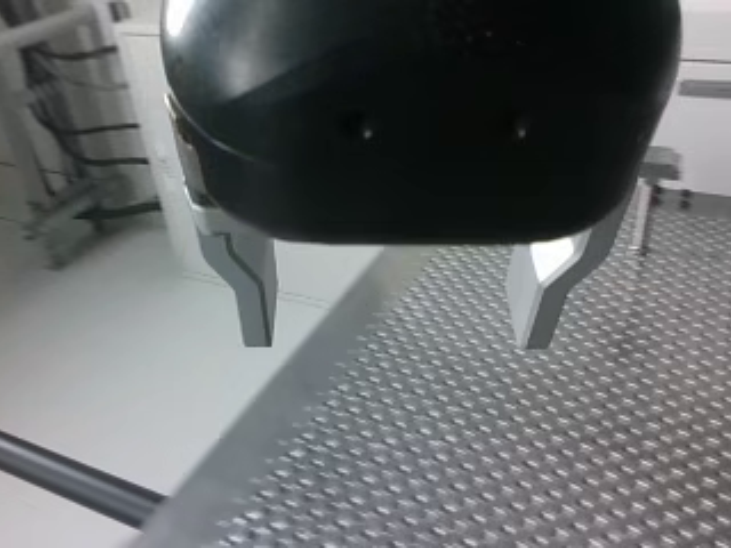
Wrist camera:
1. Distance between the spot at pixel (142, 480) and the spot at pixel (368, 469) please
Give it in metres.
I get 1.107 metres.
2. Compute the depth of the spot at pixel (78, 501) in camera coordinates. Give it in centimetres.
Close to 54.2 centimetres.
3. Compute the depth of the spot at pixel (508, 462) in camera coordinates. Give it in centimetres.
It's about 49.3 centimetres away.
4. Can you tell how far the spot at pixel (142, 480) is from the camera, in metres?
Around 1.449 metres.
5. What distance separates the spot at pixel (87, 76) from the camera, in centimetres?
Depth: 211.8 centimetres.
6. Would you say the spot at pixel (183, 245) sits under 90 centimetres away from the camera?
no
